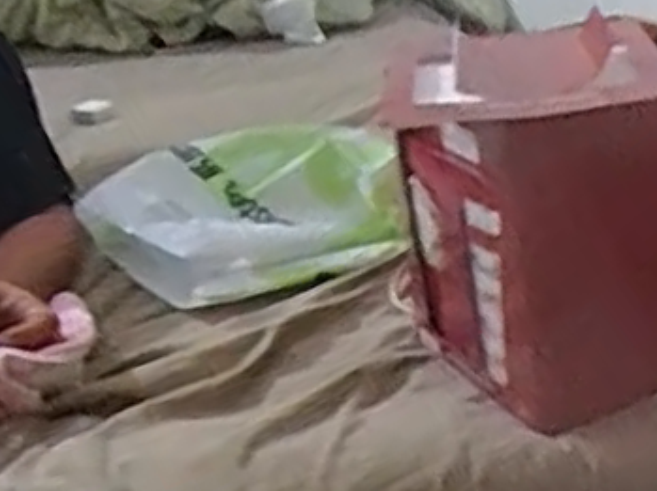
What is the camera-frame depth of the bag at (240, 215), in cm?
114.6
